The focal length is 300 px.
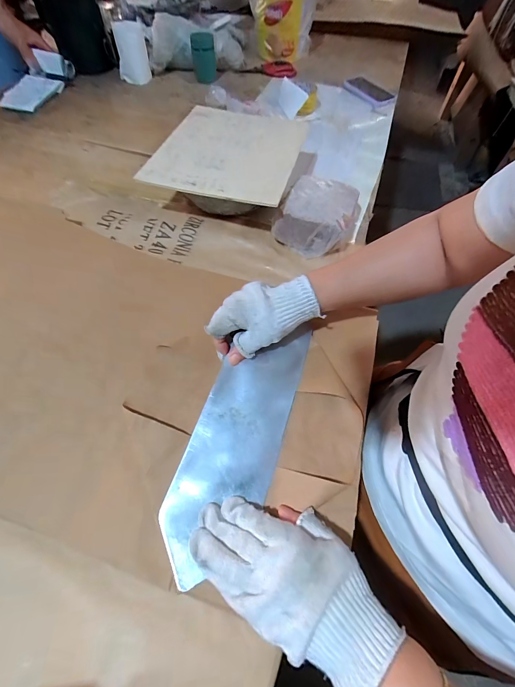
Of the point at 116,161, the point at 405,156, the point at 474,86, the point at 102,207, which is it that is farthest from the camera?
the point at 405,156

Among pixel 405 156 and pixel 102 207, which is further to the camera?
pixel 405 156

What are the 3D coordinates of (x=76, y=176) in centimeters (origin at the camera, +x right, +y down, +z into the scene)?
(-39.1, -36.3, 65.6)

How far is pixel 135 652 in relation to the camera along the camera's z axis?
0.25 m

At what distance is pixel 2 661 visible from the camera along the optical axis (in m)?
0.25

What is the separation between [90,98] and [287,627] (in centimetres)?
126.1

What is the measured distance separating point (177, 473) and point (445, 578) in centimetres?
27.6

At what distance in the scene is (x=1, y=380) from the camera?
1.163ft

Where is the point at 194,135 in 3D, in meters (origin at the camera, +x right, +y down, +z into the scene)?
(-0.119, -0.390, 0.567)

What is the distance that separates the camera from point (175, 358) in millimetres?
390

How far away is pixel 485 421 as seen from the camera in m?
0.19

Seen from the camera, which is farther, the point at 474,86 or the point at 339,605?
the point at 474,86

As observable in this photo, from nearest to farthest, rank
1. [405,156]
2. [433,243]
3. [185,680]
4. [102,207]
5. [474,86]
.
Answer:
[185,680] < [433,243] < [102,207] < [474,86] < [405,156]

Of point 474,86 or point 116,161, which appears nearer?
point 116,161

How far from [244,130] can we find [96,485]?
655mm

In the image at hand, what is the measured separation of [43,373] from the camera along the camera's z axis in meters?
0.37

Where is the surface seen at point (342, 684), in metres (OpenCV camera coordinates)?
(0.061, 0.242, 0.215)

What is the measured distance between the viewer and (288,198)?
1.647 ft

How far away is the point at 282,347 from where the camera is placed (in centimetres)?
40.0

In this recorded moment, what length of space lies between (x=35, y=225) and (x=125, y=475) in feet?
1.22

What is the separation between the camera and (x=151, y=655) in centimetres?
25.1

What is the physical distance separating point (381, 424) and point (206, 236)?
1.330ft

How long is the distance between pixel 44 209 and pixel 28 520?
1.451 ft
